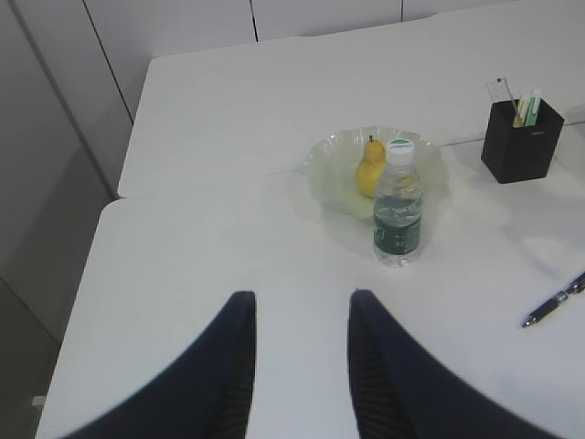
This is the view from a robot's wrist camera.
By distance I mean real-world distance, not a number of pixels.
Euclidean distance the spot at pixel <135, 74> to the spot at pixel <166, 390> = 1309 millimeters
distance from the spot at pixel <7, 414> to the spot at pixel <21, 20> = 971 millimeters
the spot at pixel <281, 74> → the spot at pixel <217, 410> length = 1066 millimeters
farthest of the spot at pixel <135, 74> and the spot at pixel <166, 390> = the spot at pixel <135, 74>
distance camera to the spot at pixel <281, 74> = 1079 millimeters
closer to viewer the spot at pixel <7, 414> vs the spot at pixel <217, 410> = the spot at pixel <217, 410>
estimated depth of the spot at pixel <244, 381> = 101 millimeters
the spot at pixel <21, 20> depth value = 1116 millimeters
